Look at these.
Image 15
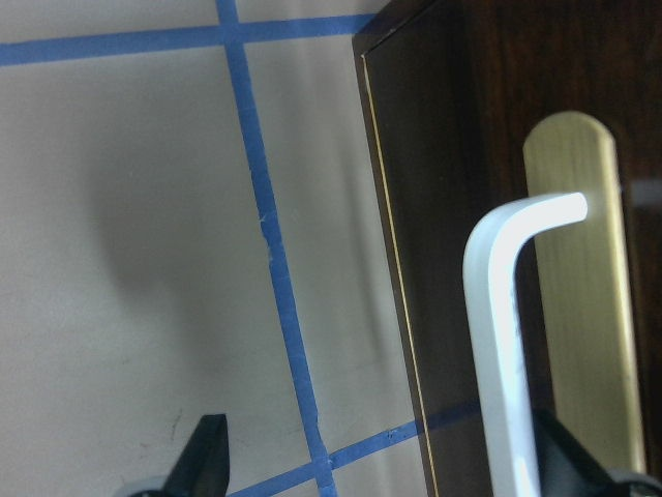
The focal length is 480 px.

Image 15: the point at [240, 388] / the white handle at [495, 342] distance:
17.7 cm
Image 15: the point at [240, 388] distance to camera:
27.0 cm
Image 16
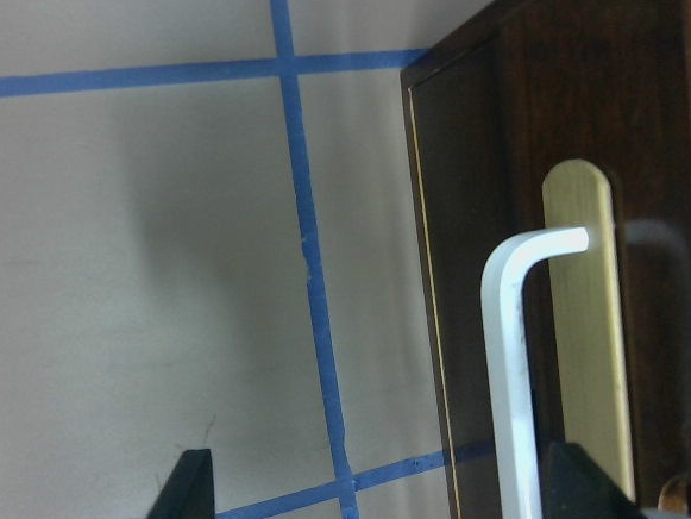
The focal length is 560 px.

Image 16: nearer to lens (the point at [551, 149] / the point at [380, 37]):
the point at [551, 149]
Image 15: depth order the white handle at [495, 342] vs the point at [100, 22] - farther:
the point at [100, 22]
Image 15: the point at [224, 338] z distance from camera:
26.3 cm
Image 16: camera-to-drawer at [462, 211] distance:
28.0 cm
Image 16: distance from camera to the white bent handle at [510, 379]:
18.4 cm
